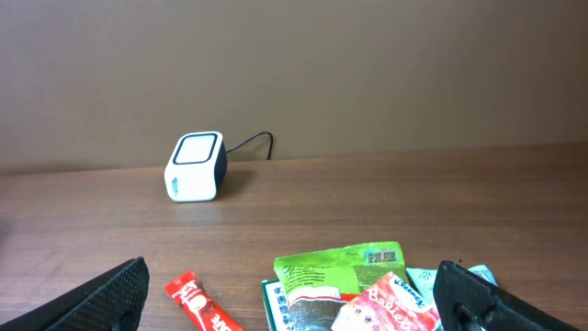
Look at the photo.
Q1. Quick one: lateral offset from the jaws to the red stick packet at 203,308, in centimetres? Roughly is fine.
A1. Around 9 cm left.

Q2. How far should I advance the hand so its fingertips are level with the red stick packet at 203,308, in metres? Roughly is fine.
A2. 0.14 m in the pointing direction.

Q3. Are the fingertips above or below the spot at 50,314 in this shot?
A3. In the shot, the fingertips are above the spot at 50,314.

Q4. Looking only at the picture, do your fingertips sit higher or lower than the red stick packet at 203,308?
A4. In the picture, the fingertips appear higher than the red stick packet at 203,308.

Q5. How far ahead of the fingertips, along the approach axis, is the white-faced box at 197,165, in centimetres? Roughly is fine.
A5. About 39 cm along the axis.

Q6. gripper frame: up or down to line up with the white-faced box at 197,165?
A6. The gripper should go down.

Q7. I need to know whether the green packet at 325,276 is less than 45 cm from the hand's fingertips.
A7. Yep.

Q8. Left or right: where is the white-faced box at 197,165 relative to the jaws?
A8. Confirmed: left.

